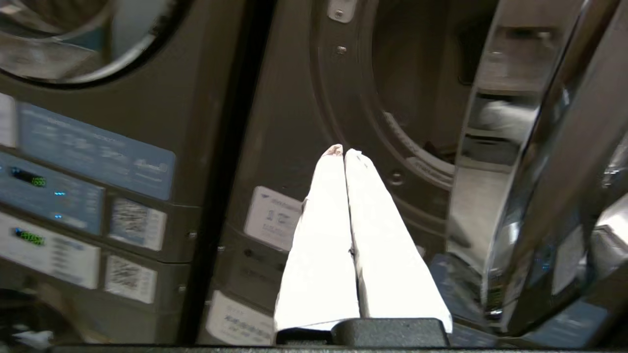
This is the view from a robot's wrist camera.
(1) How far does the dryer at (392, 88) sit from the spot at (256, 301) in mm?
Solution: That's roughly 436mm.
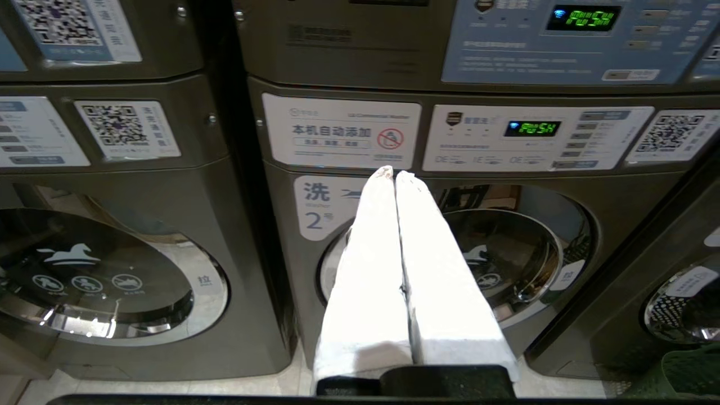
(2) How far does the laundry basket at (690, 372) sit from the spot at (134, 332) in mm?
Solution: That's roughly 1387mm.
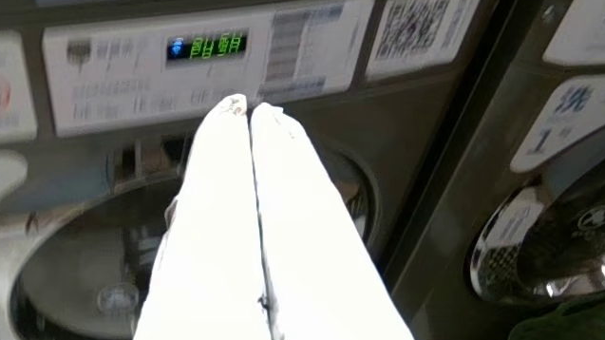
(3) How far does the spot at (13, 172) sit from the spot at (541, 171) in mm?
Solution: That's roughly 642mm.
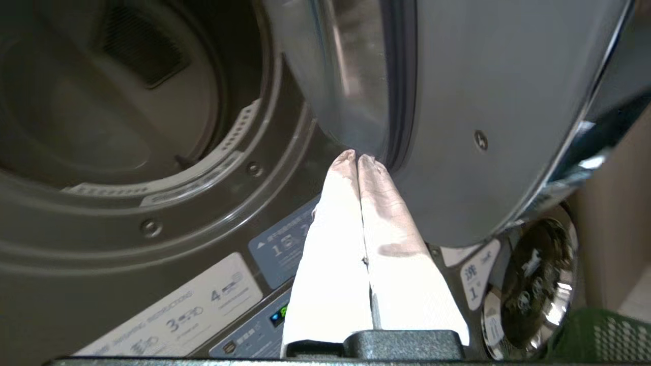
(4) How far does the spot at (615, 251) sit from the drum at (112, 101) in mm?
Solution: That's roughly 1803mm.
